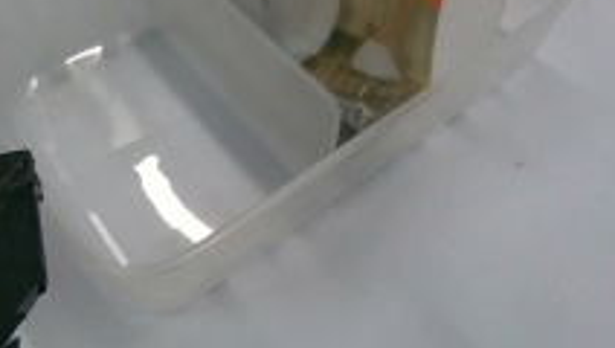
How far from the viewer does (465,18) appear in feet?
0.78

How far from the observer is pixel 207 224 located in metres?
0.24

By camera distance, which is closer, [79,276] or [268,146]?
[79,276]

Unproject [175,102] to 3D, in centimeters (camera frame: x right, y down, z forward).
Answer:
(-5.7, -3.1, 26.9)

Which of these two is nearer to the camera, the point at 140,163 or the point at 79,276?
the point at 79,276

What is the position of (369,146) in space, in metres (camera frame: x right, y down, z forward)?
(0.020, -0.009, 0.209)

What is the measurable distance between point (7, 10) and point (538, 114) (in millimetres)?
224

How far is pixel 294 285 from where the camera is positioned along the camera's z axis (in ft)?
0.75

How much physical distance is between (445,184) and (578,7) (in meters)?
0.13

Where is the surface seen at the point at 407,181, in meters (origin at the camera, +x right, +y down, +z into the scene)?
(0.039, 0.003, 0.253)

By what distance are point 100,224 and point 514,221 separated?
158 mm

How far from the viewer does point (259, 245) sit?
21.8 centimetres

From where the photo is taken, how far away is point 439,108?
0.777 ft

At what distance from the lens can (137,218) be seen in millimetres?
238

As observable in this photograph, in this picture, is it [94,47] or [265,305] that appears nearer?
[265,305]

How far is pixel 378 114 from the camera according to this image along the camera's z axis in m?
0.23

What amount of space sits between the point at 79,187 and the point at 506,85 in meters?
0.19

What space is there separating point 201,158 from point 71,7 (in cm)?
8.7

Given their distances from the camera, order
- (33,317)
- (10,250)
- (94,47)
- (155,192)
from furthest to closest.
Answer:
(94,47) → (155,192) → (33,317) → (10,250)

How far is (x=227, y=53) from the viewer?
23.8 cm

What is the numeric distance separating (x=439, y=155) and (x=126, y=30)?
15.2 centimetres

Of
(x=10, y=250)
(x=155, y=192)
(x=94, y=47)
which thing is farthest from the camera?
(x=94, y=47)

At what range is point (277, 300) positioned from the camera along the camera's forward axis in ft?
0.73
